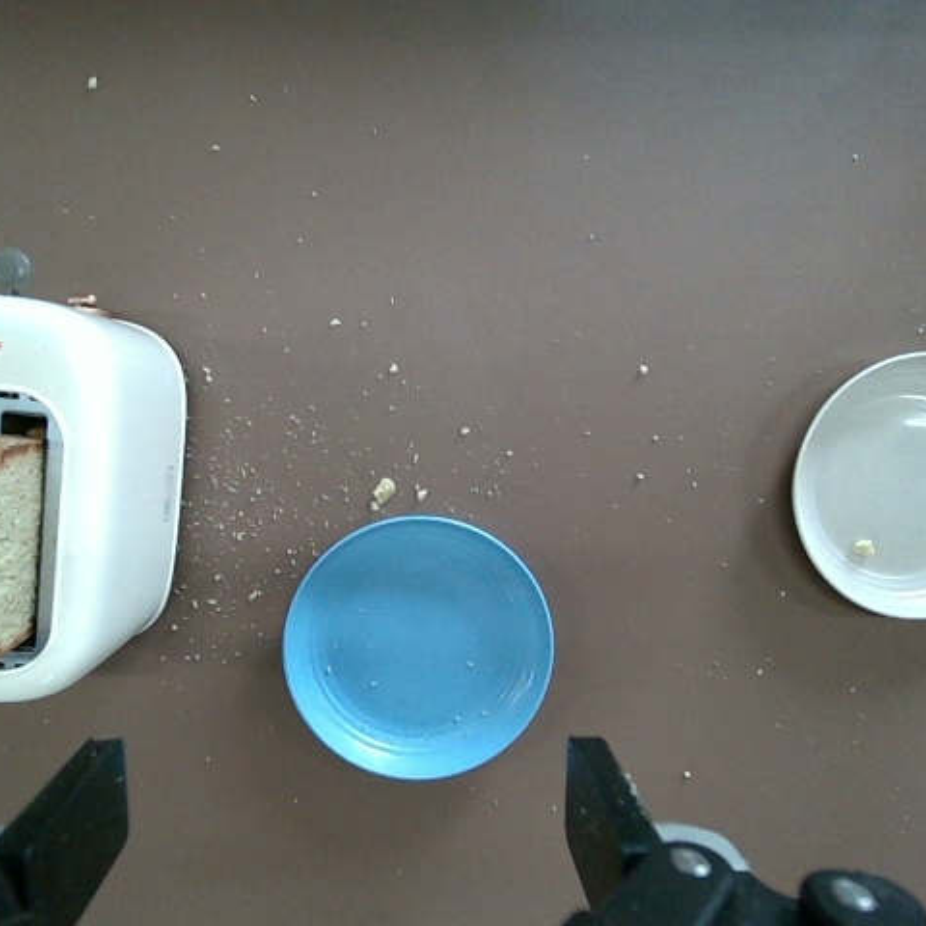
To put the toaster seen at (6, 365) where the blue plate seen at (417, 641) is, should it go right or left in the photo? -> right
For reaching the blue plate seen at (417, 641), does the toaster seen at (6, 365) go up or down in the picture? -> down
So to get the blue plate seen at (417, 641) to the toaster seen at (6, 365), are we moving it closer to the camera or farther from the camera? -> closer
Would you say the blue plate seen at (417, 641) is wider than 8 centimeters? Return a boolean. -> true
